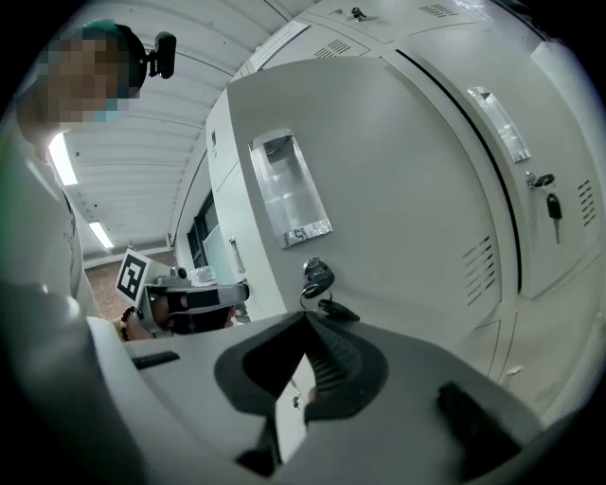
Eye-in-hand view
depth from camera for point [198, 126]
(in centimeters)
Around 123.1 centimeters.
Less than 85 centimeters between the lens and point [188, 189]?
No.
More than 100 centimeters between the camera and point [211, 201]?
Yes.
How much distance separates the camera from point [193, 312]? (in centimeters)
Around 13.9 centimeters.
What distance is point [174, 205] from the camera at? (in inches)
Around 93.5 inches.
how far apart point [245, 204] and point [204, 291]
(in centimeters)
Around 24.7 centimeters.
